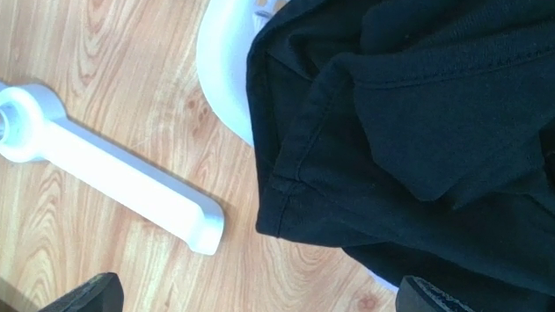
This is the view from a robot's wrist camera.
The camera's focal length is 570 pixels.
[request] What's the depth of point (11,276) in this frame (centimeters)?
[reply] 49.8 centimeters
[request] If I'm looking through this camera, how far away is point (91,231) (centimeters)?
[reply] 45.0 centimeters
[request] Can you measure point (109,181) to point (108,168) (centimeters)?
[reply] 0.9 centimeters
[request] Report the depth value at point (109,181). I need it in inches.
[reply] 16.1 inches
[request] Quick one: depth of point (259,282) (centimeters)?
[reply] 39.3 centimeters
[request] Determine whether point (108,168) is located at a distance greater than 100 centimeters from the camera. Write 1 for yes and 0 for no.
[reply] 0
